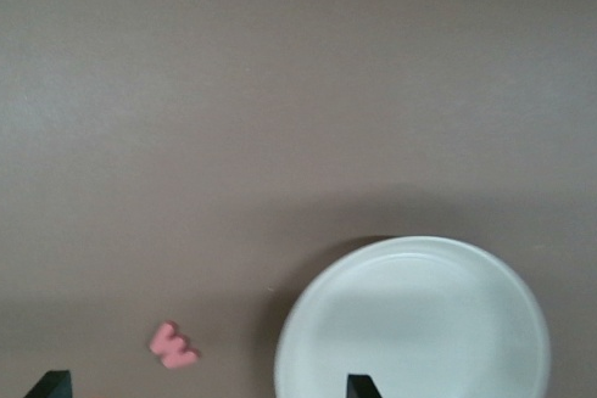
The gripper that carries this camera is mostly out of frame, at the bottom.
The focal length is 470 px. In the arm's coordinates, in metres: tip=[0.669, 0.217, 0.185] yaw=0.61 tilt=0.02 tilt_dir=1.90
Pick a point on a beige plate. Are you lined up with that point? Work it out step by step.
Beige plate: at (412, 351)
Spot straight below the gripper: (225, 269)
Gap right in the image ≈ 0.141 m
Gap up in the image ≈ -0.066 m
Image right, in the arm's axes = (cos(yaw), sin(yaw)) = (cos(0.61), sin(0.61)) = (0.820, 0.573)
Image up, in the arm's axes = (-sin(yaw), cos(yaw)) = (-0.573, 0.820)
Move = gap right * image right + gap up * image up = 0.141 * (0.820, 0.573) + (-0.066) * (-0.573, 0.820) = (0.153, 0.027) m
Goal = tip + move = (0.669, 0.217) + (0.153, 0.027) = (0.822, 0.244) m
Length of the move = sqrt(0.153^2 + 0.027^2) = 0.155 m
Lined up (within 0.02 m)? 0.155 >= 0.02, so no
